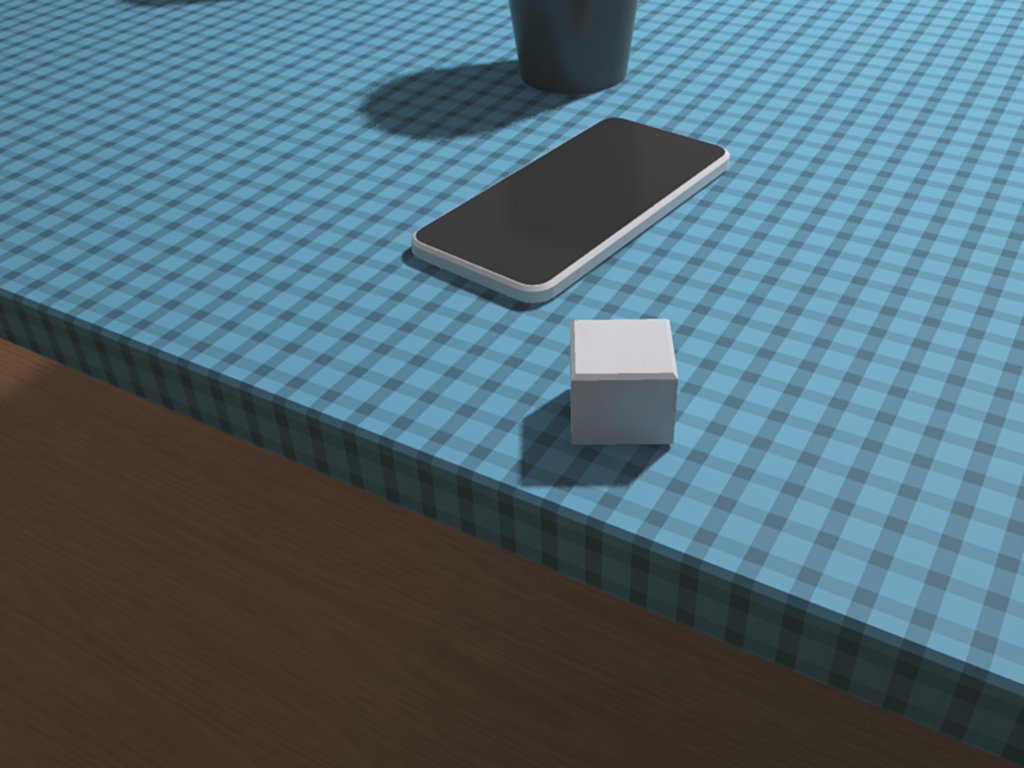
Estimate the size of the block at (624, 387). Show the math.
Real size ~ 3.9 cm
Edges: (624, 320), (624, 444)
Size in the image = 444 - 320 = 124 px
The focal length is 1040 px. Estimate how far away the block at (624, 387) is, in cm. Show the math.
Distance = focal length * real size / size in the image = 1040 * 3.9 / 124 = 32.7 cm
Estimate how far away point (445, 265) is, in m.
0.409
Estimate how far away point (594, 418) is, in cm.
31.9
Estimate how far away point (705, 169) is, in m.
0.455
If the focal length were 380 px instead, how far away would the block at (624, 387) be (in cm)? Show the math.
Distance = focal length * real size / size in the image = 380 * 3.9 / 124 = 12.0 cm
